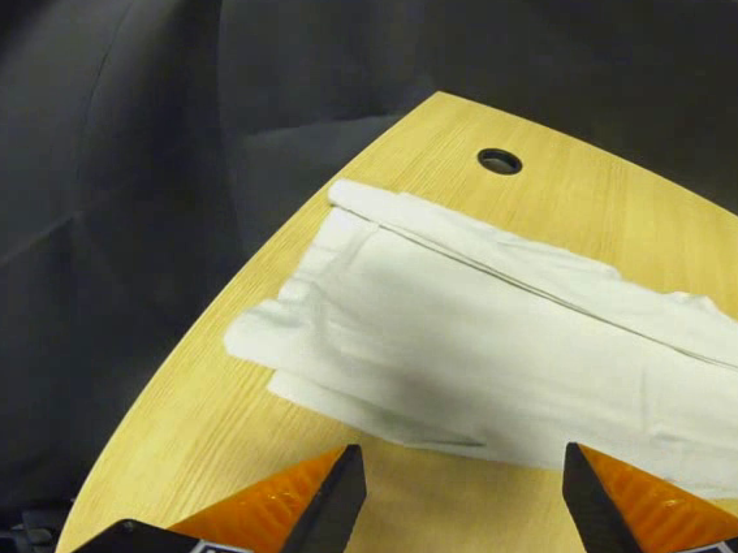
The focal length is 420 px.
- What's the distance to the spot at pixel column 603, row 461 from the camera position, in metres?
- 0.111 metres
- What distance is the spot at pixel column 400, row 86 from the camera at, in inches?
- 21.8 inches
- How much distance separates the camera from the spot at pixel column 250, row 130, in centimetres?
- 58.1 centimetres
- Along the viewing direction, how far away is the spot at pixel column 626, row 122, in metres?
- 0.427 metres
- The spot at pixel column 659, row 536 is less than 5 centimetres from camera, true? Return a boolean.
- false
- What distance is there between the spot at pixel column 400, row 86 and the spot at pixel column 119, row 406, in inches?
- 34.8 inches
